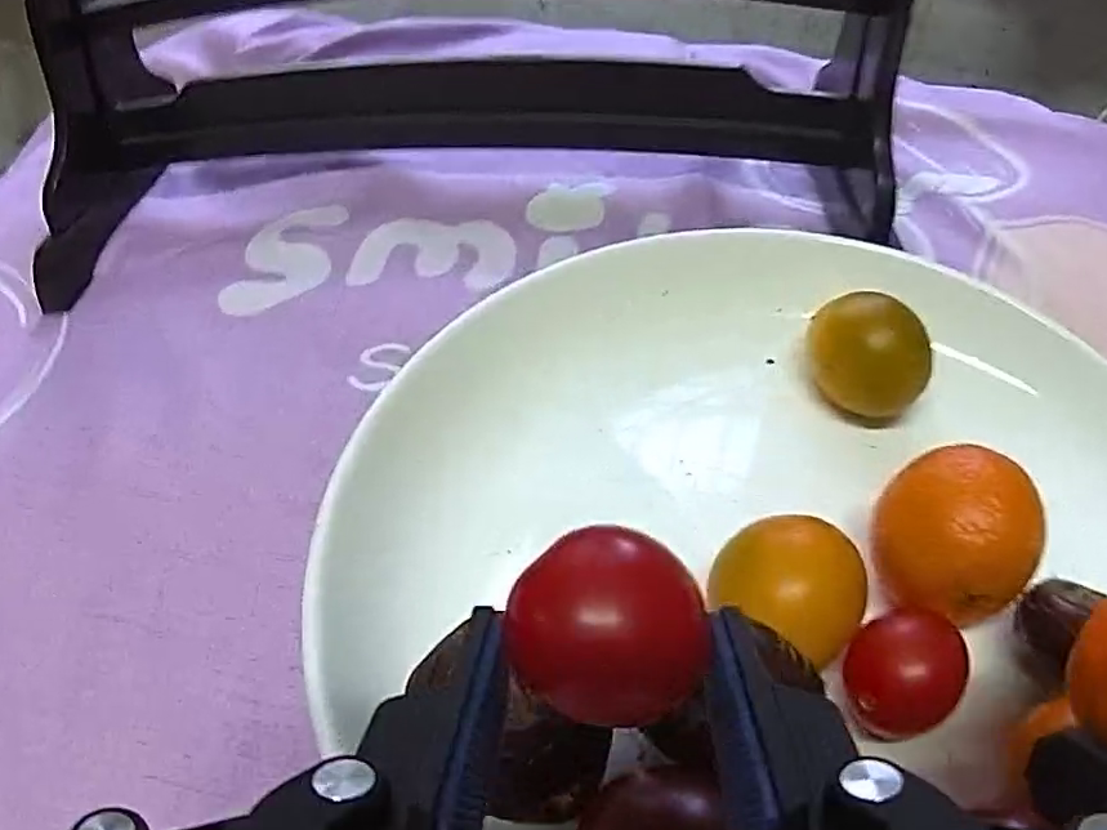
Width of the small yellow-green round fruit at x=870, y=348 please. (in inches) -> approximately 1.6 inches
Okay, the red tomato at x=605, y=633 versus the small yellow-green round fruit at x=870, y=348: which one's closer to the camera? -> the red tomato
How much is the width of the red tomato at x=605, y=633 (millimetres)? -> approximately 30 millimetres
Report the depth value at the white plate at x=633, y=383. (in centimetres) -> approximately 24.2 centimetres
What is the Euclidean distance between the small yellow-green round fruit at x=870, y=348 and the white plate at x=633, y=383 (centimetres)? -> approximately 7.2 centimetres
